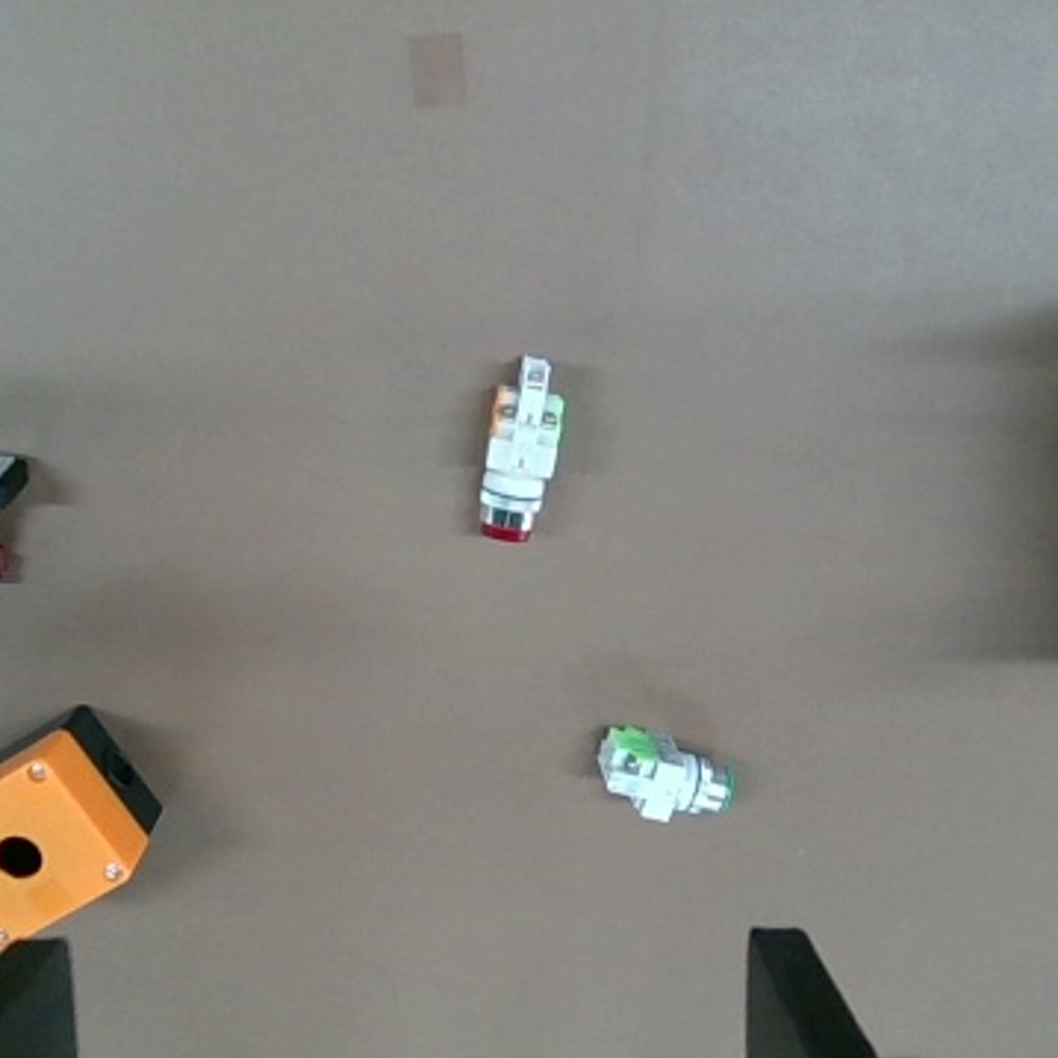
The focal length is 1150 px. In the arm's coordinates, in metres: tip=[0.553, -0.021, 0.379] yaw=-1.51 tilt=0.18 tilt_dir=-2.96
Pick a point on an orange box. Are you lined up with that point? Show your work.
Orange box: at (45, 826)
Spot straight below the gripper: (449, 446)
Gap right in the image ≈ -0.185 m
Gap up in the image ≈ -0.155 m
Image right, in the arm's axes = (cos(yaw), sin(yaw)) = (cos(-1.51), sin(-1.51)) = (0.061, -0.998)
Image up, in the arm's axes = (-sin(yaw), cos(yaw)) = (0.998, 0.061)
Move = gap right · image right + gap up · image up = -0.185 · (0.061, -0.998) + (-0.155) · (0.998, 0.061) = (-0.166, 0.175) m
Target = tip + move = (0.553, -0.021) + (-0.166, 0.175) = (0.387, 0.154) m
Length of the move = √((-0.166)² + 0.175²) = 0.241 m
Lined up (within 0.02 m)? 0.241 ≥ 0.02, so no
